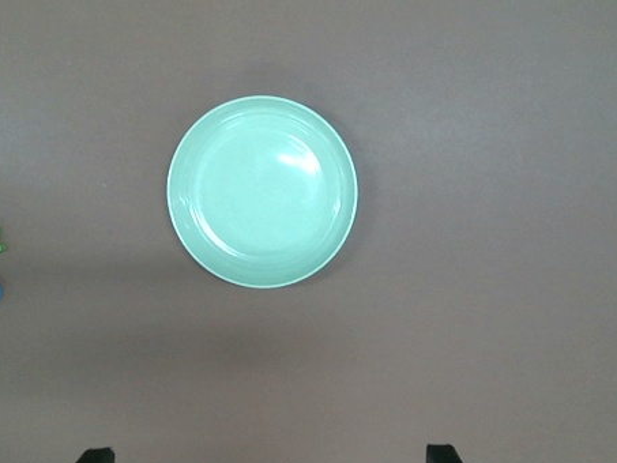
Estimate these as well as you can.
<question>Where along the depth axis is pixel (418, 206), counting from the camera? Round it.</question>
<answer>Pixel (418, 206) has a depth from the camera of 0.57 m.</answer>
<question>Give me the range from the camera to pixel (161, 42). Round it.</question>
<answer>Looking through the camera, pixel (161, 42) is about 0.56 m away.</answer>
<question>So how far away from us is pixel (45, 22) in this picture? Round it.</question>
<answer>The distance between the lens and pixel (45, 22) is 0.57 m.</answer>
